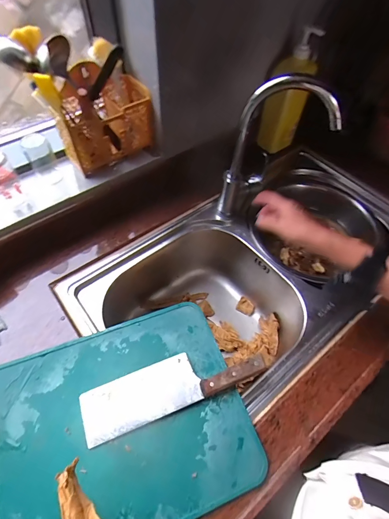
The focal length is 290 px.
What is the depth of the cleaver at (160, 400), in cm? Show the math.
Opposite edges: (84, 436), (262, 358)
Actual size ≈ 31.2 cm
Size in the image = sqrt((262 - 84)^2 + (436 - 358)^2) = 194 px
Depth = focal length * actual size / size in the image = 290 * 31.2 / 194 = 46.6 cm
